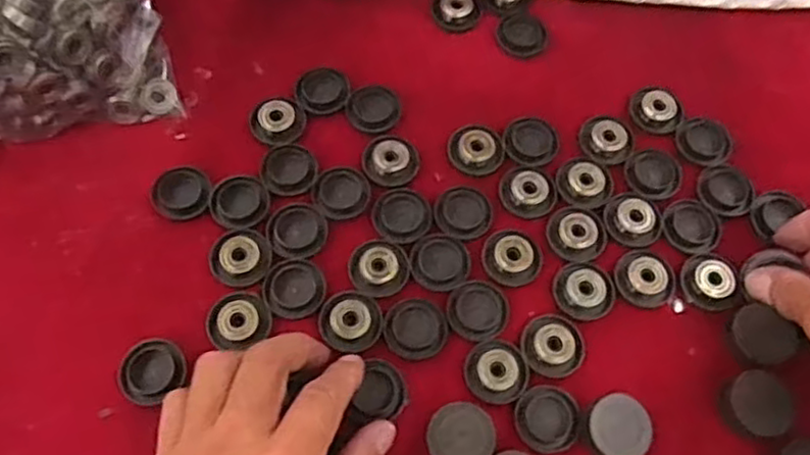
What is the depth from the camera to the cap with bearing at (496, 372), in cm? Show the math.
Opposite edges: (463, 373), (529, 373)
Physical size parallel to the image plane ≈ 3.5 cm
Size in the image = 529 - 463 = 66 px
Focal length ≈ 710 px
Depth = focal length × physical size / size in the image = 710 × 3.5 / 66 = 37.7 cm
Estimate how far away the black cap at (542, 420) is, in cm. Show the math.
Opposite edges: (546, 384), (546, 454)
Physical size parallel to the image plane ≈ 3.6 cm
Size in the image = 454 - 384 = 70 px
Depth = focal length × physical size / size in the image = 710 × 3.6 / 70 = 36.5 cm
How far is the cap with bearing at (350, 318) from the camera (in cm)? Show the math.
Opposite edges: (317, 322), (382, 322)
Physical size parallel to the image plane ≈ 3.5 cm
Size in the image = 382 - 317 = 65 px
Depth = focal length × physical size / size in the image = 710 × 3.5 / 65 = 38.2 cm
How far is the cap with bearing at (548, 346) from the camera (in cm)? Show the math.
Opposite edges: (519, 346), (585, 346)
Physical size parallel to the image plane ≈ 3.5 cm
Size in the image = 585 - 519 = 66 px
Depth = focal length × physical size / size in the image = 710 × 3.5 / 66 = 37.7 cm
